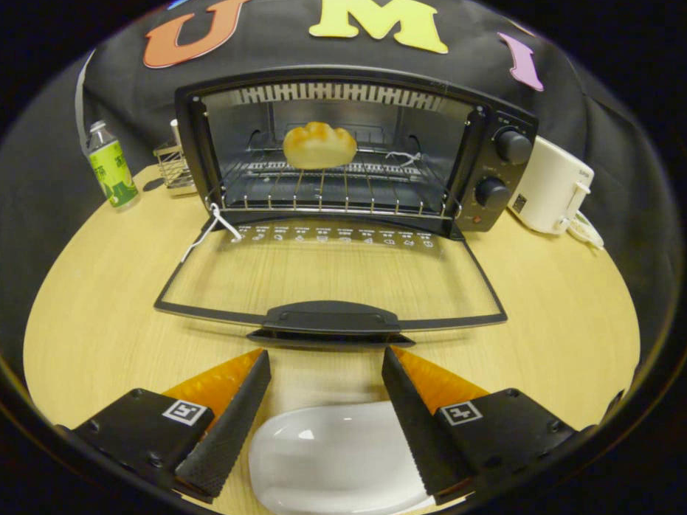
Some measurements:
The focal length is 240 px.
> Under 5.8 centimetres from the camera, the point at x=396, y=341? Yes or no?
no
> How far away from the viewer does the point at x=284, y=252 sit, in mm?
234 millimetres
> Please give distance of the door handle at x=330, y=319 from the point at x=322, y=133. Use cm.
19.2 centimetres
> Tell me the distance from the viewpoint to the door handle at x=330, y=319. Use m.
0.131 metres
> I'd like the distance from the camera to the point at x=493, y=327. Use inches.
7.2 inches
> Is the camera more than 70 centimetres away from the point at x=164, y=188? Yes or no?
no
